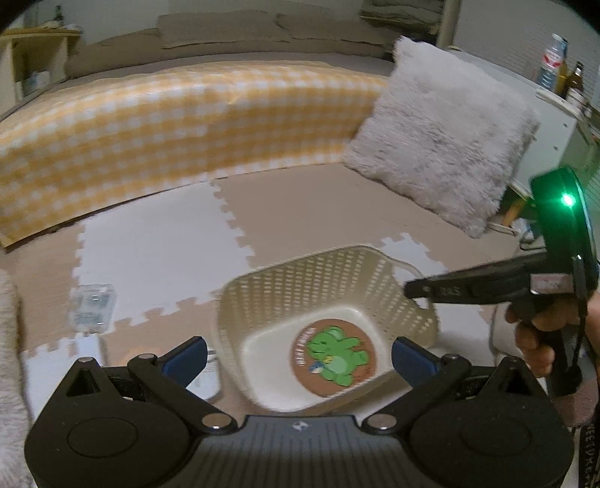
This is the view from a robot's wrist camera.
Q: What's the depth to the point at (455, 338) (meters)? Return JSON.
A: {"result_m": 0.346}
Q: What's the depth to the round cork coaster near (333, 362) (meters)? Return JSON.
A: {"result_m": 0.298}
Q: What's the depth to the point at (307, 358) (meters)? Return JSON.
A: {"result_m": 0.300}
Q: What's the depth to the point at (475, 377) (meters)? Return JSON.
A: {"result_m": 0.079}
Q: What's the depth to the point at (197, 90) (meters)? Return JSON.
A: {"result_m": 0.379}
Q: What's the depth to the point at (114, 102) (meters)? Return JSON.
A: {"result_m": 0.322}
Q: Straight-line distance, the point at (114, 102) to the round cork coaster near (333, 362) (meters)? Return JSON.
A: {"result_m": 0.515}
